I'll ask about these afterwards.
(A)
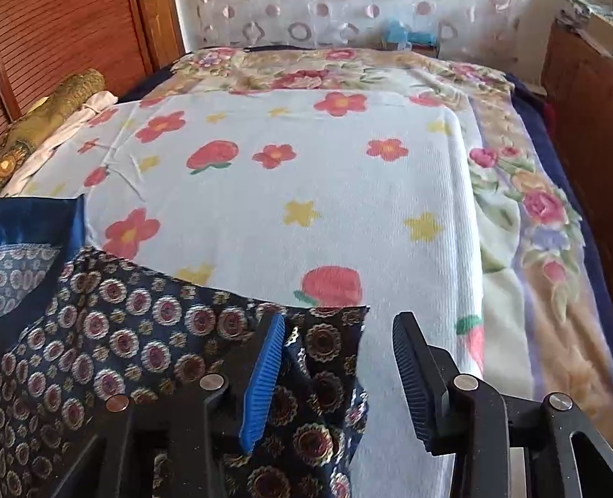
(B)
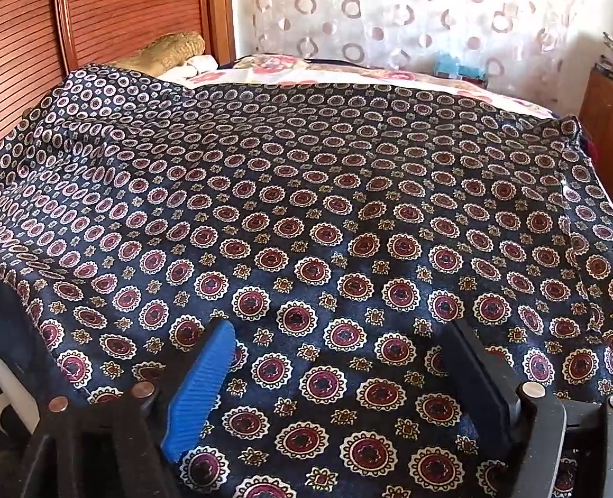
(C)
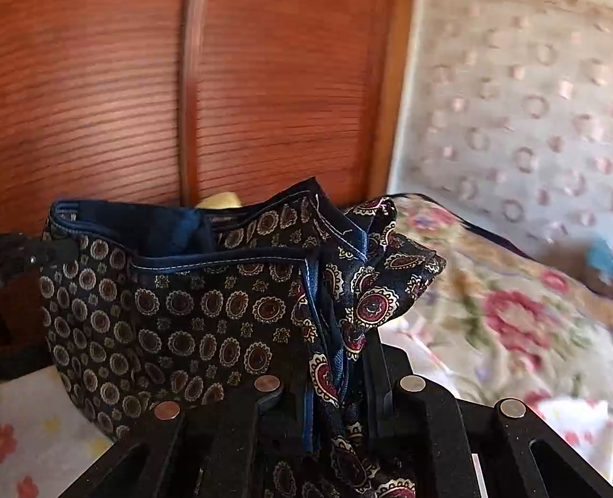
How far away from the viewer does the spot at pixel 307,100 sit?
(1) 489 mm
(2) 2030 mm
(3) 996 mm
3

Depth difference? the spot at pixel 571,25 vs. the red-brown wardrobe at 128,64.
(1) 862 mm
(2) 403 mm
2

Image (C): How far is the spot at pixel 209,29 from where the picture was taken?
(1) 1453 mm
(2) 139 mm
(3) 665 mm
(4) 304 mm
3

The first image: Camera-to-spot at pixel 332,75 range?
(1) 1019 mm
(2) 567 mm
1

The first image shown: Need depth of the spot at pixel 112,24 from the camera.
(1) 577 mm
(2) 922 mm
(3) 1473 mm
2

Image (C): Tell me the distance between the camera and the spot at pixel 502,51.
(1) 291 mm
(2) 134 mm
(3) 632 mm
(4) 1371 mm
4

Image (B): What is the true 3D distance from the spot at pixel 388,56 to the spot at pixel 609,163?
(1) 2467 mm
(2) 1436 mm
2

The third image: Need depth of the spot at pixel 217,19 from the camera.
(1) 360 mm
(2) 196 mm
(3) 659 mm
3

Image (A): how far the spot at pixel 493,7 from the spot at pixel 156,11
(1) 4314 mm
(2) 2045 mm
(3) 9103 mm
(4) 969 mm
2

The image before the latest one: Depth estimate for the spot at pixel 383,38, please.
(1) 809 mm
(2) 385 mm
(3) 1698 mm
3

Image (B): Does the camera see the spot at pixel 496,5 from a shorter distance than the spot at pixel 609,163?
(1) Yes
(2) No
2

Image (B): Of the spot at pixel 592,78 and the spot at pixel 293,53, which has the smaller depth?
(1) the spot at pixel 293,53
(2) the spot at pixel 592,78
2

